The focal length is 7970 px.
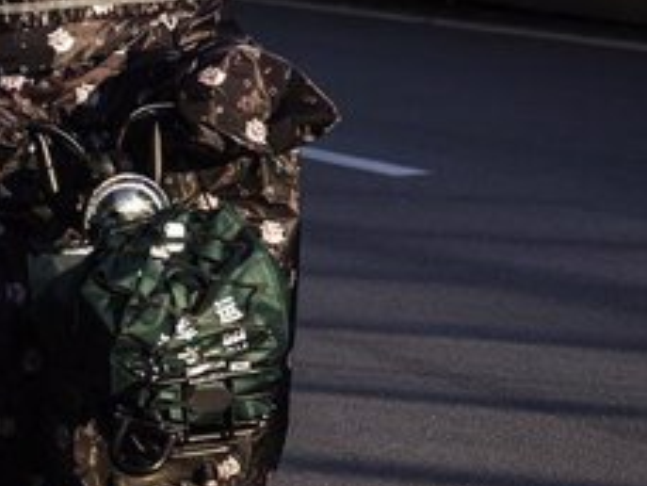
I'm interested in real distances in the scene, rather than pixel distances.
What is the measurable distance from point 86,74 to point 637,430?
5524 mm

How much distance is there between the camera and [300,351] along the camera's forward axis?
21.4m

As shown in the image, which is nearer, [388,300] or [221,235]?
[221,235]

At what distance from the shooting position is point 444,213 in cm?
2761

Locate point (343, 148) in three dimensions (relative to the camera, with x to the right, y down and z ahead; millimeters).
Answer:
(80, -382, 32163)

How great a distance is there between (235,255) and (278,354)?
19cm

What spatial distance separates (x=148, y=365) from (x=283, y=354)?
16.6 inches

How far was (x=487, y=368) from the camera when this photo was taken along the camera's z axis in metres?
20.6

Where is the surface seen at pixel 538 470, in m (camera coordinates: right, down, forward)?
(0.47, 0.50, 17.62)

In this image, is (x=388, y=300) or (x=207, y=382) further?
(x=388, y=300)

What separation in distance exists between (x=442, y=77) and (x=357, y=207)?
1045 centimetres

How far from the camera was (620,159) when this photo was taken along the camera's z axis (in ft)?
100

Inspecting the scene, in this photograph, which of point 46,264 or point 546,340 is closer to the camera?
point 46,264

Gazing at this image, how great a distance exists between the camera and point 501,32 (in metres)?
44.3

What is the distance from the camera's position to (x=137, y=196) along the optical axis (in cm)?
1198

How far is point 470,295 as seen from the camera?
23.4 metres

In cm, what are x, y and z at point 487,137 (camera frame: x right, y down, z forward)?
(67, -43, 3264)

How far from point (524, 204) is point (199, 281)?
1631 centimetres

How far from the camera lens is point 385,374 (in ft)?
67.3

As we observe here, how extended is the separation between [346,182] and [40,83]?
16.6m

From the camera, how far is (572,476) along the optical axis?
17458 millimetres
